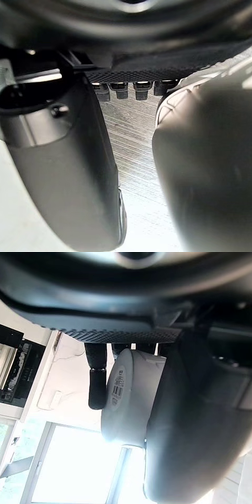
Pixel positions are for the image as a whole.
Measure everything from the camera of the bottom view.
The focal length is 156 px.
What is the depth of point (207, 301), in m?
0.041
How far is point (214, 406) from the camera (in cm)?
4.4
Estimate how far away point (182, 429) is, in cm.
5.1
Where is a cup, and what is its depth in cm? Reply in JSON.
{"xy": [130, 404], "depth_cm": 9.2}
